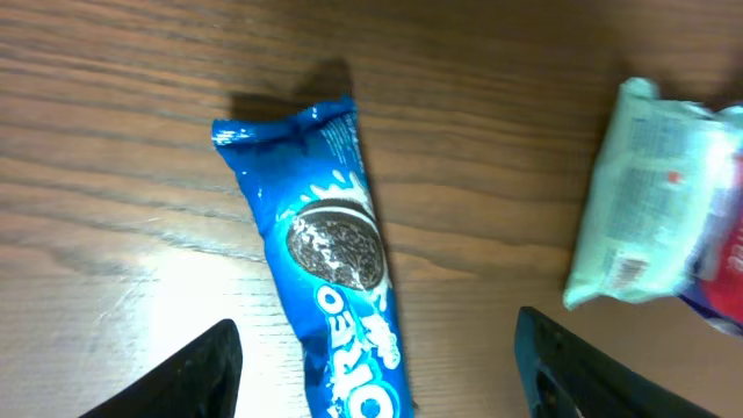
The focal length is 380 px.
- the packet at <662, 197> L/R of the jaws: right
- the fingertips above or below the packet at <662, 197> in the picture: below
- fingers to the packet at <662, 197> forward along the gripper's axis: 10.8 cm
